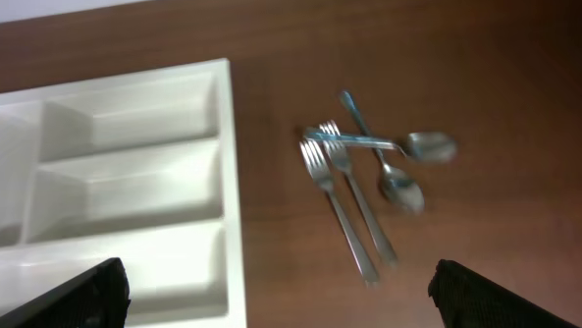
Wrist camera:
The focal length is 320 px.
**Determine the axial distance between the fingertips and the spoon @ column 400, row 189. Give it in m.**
0.266

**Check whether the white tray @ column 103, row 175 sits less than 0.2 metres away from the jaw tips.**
No

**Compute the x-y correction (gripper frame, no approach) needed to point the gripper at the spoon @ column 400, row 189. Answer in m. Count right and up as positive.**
(0.147, -0.122)

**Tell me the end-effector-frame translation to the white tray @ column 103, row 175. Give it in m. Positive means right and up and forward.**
(-0.243, -0.130, 0.313)

